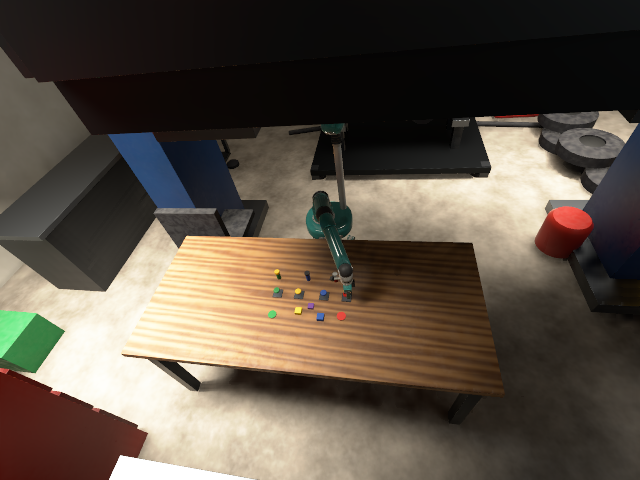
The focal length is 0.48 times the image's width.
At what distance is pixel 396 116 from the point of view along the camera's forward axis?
3.317 feet

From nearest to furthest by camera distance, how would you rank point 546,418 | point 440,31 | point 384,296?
point 440,31 → point 384,296 → point 546,418

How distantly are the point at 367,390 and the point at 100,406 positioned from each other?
2116 mm

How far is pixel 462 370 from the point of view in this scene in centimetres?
160.2

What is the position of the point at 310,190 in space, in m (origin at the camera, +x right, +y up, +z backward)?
(-0.119, 0.619, -4.012)

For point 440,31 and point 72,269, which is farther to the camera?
point 72,269

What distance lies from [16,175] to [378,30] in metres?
4.67

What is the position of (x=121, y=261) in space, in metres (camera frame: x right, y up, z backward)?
(-2.185, -0.237, -3.532)

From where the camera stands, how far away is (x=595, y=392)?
7.147 ft

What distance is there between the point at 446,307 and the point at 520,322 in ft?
3.84

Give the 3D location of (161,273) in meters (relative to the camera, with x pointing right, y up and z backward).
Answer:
(-1.685, -0.356, -3.412)

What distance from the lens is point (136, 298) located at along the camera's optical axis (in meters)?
3.23

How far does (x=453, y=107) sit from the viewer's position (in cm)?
96.5

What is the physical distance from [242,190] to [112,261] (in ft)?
5.49

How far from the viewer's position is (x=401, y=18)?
775 mm

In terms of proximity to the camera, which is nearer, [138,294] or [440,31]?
[440,31]

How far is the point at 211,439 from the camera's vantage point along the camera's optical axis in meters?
2.29

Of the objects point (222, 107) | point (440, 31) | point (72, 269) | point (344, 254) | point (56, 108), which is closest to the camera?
point (440, 31)

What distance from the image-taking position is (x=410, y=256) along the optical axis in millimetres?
2109

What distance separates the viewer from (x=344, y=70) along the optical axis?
0.93 meters

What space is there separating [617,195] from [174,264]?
11.305 ft

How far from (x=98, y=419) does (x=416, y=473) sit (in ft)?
6.52

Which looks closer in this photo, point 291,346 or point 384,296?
point 291,346
